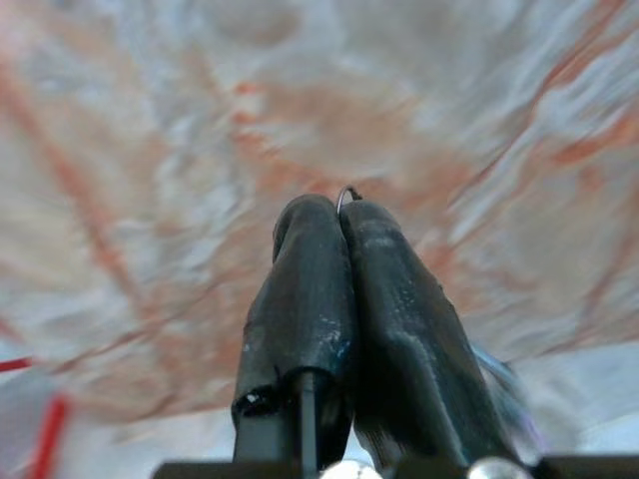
Looking through the camera, the surface at (x=453, y=134) is about 35 centimetres away.
The extra depth of the surface at (x=565, y=329) over the surface at (x=481, y=237) is 12 centimetres.
Of the surface at (x=480, y=105) and the surface at (x=556, y=270), the one with the larger depth is the surface at (x=556, y=270).
Measured point to point, the surface at (x=453, y=134) and the surface at (x=136, y=291) are 34 centimetres apart.
The segment joining the surface at (x=480, y=105) and the surface at (x=96, y=368) has a length of 49 centimetres.
The surface at (x=556, y=270) lies at a distance from the surface at (x=565, y=329) of about 13 centimetres.
